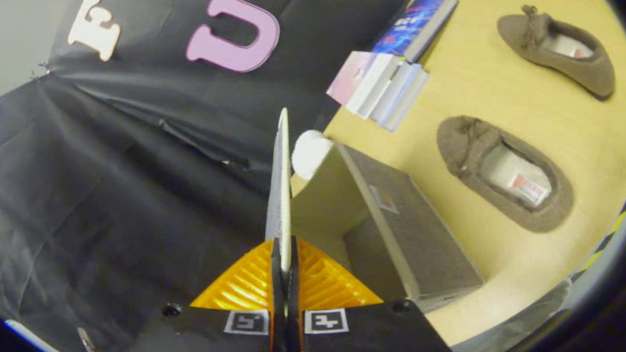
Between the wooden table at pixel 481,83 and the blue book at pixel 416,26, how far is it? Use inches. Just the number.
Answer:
10.0
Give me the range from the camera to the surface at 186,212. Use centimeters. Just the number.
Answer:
62.0
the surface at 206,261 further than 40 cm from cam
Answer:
yep
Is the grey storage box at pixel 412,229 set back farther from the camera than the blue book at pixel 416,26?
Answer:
nope
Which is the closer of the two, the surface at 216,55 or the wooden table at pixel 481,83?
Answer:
wooden table at pixel 481,83
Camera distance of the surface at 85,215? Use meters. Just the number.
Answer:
0.410
